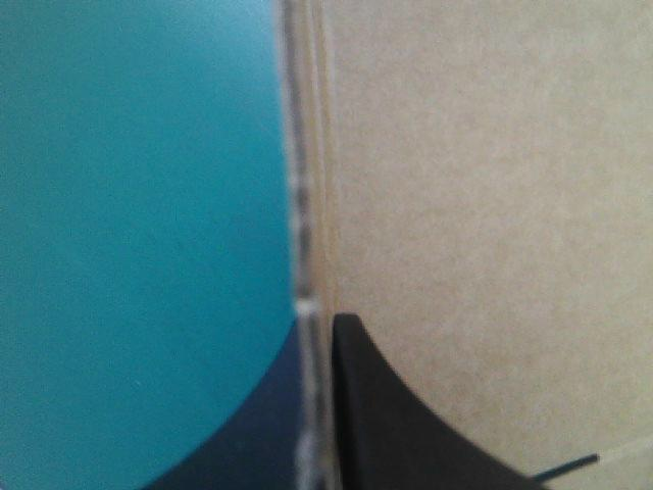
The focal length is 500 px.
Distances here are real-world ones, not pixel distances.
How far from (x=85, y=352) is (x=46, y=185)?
10.9cm

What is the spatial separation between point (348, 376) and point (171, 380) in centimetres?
25.3

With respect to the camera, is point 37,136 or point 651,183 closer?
point 651,183

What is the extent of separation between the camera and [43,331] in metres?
0.332

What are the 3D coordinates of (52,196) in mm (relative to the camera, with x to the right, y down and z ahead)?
(-170, -15, 321)

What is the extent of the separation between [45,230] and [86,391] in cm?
10.7

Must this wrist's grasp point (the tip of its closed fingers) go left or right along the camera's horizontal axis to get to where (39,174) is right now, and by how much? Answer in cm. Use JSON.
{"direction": "left", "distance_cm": 18.0}

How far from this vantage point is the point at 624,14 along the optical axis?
220 millimetres

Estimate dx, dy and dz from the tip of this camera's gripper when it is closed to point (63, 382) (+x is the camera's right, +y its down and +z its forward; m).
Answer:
(-0.169, 0.074, 0.210)

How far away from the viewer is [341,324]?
0.364 ft

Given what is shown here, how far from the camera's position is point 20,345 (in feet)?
1.104

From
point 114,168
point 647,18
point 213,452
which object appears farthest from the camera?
point 114,168

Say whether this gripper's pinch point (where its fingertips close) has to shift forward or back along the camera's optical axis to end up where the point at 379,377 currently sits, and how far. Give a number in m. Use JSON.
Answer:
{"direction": "back", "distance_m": 0.033}

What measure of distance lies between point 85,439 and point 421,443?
329mm

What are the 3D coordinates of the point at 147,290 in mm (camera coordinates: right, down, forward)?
(-109, 44, 317)

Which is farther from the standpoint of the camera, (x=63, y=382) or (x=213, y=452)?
(x=63, y=382)

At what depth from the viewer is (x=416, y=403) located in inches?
3.14

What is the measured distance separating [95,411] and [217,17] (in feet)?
0.833

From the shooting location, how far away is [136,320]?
12.60 inches

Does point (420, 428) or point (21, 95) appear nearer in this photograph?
point (420, 428)

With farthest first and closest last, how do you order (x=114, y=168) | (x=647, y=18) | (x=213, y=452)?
(x=114, y=168) → (x=647, y=18) → (x=213, y=452)

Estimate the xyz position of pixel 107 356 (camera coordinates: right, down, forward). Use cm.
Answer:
(-13.6, 8.6, 32.1)

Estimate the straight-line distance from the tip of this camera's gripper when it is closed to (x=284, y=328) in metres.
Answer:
0.172

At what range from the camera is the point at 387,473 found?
0.060m

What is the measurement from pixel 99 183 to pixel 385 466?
29.4 centimetres

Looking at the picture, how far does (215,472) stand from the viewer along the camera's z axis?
2.43 inches

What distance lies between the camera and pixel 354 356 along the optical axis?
0.310 feet
